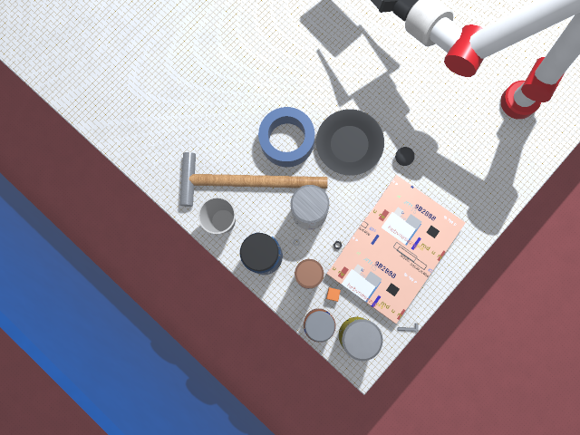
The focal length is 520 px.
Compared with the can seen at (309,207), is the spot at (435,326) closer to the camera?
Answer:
no
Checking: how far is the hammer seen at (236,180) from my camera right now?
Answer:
107.3 cm
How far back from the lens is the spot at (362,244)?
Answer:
104.6 cm
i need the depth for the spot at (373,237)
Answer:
104.7 cm
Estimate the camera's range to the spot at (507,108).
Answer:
108.0 cm
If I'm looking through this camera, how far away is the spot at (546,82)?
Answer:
95.2 cm
